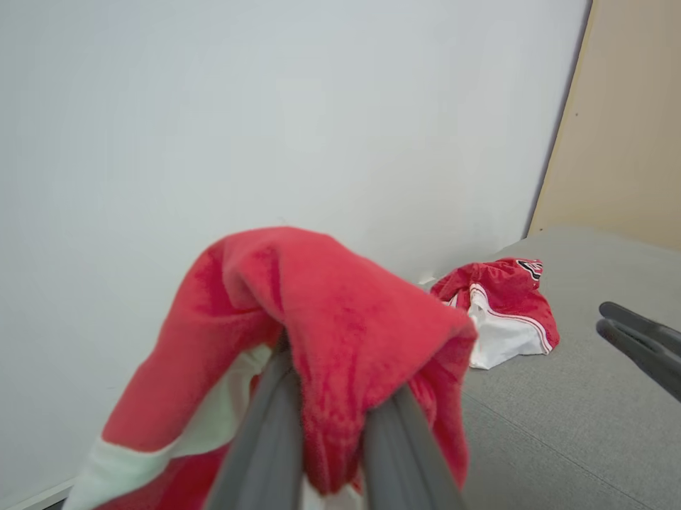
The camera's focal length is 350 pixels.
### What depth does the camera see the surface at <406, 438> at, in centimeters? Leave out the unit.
6

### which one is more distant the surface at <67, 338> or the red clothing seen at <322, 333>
surface at <67, 338>

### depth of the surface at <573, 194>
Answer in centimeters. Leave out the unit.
139

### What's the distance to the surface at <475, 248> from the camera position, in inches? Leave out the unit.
53

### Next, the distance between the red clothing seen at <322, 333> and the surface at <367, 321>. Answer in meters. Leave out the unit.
0.01

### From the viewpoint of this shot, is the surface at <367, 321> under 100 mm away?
Yes.

